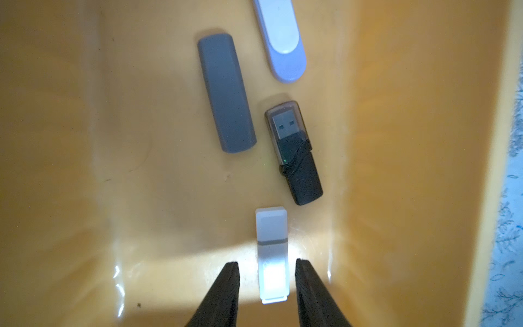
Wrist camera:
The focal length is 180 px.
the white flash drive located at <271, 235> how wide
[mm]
~18 millimetres
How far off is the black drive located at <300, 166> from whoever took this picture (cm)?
~10.2 centimetres
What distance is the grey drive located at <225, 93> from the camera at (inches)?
~3.6 inches
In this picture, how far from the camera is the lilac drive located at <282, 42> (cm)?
~9.3 centimetres
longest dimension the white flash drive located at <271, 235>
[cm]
~5.8 centimetres
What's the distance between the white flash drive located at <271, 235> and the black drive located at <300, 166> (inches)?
~1.6 inches
